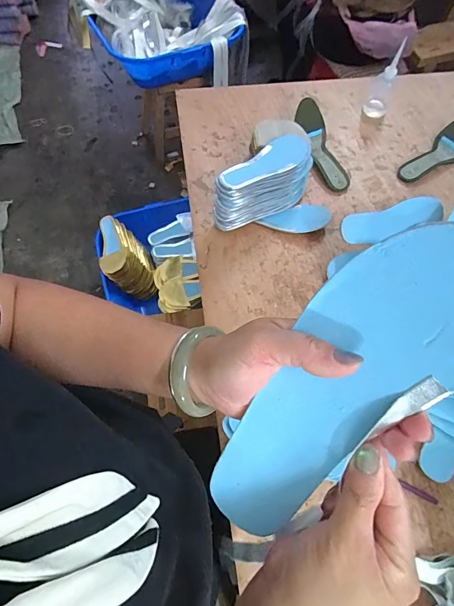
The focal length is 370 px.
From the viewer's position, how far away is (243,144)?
97.2cm

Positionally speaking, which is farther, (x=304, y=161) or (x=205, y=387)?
(x=304, y=161)

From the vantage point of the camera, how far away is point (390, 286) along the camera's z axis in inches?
8.07

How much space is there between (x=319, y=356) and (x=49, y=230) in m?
1.814

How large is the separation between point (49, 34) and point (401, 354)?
2.833 meters

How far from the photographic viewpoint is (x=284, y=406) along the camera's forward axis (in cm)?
24.6

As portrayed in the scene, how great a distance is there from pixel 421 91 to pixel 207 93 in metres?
0.625

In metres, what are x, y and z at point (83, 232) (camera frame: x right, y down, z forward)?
(-0.668, -0.327, 1.723)

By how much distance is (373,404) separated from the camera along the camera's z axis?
22.2 centimetres

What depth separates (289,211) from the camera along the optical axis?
86.5 centimetres

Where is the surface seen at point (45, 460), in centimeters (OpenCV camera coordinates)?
(-8.7, 7.6, 17.8)

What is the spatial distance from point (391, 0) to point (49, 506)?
1.744 m

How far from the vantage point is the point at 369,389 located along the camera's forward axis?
0.222 m

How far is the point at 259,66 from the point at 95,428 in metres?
2.441

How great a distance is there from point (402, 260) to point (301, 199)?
0.740 metres

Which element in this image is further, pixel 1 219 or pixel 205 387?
pixel 1 219

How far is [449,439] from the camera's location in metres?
0.666

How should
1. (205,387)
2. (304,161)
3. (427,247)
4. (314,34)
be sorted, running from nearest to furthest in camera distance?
(427,247) < (205,387) < (304,161) < (314,34)

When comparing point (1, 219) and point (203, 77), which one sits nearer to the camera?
point (203, 77)

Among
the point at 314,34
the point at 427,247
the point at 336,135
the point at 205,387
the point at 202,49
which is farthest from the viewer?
the point at 314,34

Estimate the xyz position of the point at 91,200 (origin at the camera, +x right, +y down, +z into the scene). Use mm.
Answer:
(-657, -497, 1794)

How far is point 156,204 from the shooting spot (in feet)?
5.037

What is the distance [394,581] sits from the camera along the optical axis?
0.205 meters
